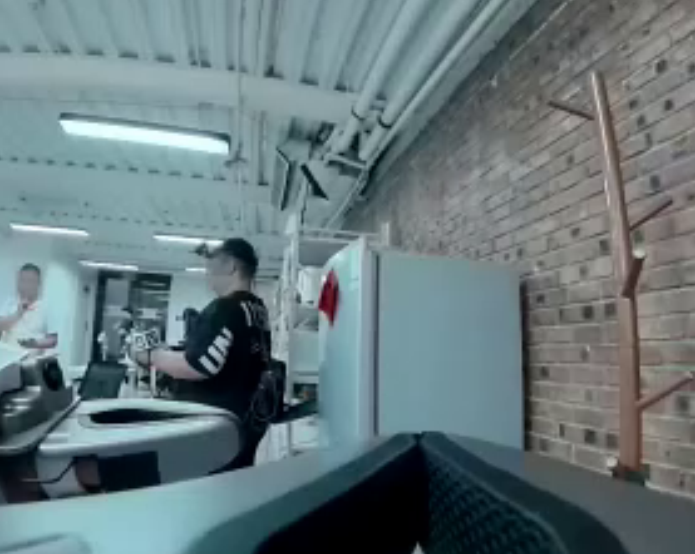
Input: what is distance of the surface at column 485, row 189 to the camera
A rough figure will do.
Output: 1.5 meters
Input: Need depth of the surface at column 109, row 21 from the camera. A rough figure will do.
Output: 1.9 meters
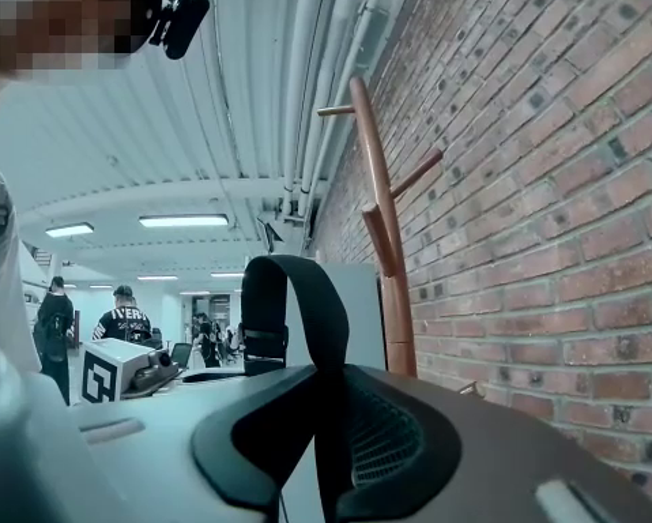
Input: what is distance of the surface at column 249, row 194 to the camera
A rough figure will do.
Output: 2.4 meters
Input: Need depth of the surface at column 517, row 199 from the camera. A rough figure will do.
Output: 0.3 meters
